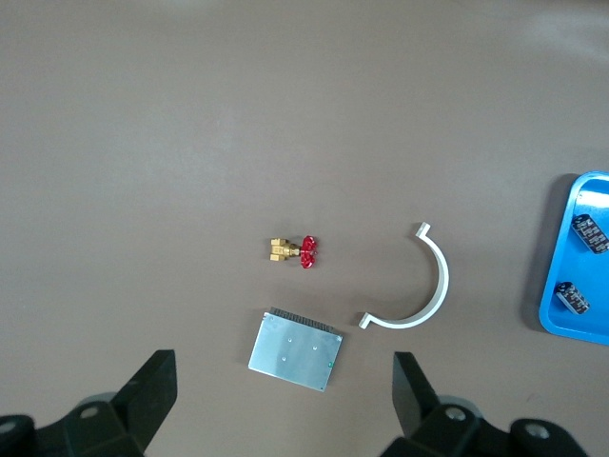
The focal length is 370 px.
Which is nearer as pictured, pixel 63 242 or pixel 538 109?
pixel 538 109

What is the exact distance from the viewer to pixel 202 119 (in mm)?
600

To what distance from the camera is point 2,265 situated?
2.062 feet

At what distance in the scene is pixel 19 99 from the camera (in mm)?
605

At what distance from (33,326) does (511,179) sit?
33.32 inches

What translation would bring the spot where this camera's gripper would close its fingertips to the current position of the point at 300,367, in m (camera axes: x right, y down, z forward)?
(-0.001, 0.153, 0.426)

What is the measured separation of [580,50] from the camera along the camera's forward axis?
577 mm

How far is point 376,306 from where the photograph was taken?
0.617m

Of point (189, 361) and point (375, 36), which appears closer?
point (375, 36)

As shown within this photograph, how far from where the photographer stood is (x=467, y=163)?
595mm

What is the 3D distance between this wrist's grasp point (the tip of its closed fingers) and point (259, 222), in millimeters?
459

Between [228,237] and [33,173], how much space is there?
34.7 centimetres

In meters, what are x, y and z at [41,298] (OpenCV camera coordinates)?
(-0.460, 0.114, 0.632)

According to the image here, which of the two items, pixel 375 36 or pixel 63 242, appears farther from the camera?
pixel 63 242

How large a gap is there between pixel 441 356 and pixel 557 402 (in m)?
0.215

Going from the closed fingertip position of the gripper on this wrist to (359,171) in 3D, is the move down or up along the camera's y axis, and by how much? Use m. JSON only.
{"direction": "up", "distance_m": 0.161}

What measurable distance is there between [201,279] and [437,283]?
395 millimetres

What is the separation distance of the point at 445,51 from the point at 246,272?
48.0cm

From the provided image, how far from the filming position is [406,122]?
59.2 centimetres

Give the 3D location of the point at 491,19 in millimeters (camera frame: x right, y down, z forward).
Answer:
(290, -336, 577)

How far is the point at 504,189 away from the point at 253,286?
44.2 cm

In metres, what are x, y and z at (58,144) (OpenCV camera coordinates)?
(-0.416, -0.147, 0.610)

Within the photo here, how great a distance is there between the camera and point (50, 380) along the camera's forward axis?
0.643 m

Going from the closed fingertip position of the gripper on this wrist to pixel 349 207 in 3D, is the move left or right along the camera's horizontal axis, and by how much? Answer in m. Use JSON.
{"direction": "right", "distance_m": 0.079}

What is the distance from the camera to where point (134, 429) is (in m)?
0.118
